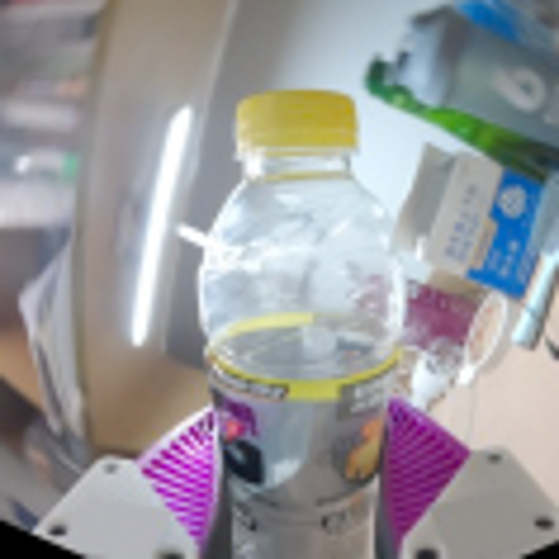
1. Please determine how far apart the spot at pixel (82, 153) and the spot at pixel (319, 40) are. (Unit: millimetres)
446 millimetres
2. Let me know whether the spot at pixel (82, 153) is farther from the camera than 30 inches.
no
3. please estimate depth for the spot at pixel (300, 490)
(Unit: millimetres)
103 millimetres
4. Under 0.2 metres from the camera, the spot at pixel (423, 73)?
no
